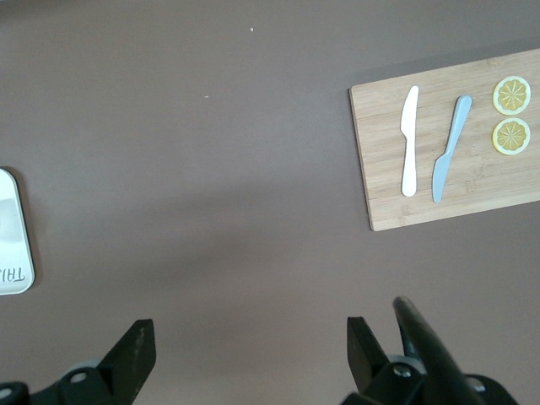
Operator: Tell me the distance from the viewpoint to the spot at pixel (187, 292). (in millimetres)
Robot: 573 millimetres
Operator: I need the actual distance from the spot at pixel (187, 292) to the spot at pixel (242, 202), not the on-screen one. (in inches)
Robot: 7.4 inches
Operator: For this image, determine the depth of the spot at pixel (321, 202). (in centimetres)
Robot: 54.9 centimetres
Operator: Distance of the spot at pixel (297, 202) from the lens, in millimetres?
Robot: 550 millimetres
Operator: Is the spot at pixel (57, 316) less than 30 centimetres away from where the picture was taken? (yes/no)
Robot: no
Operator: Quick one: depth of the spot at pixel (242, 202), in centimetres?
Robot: 55.1 centimetres
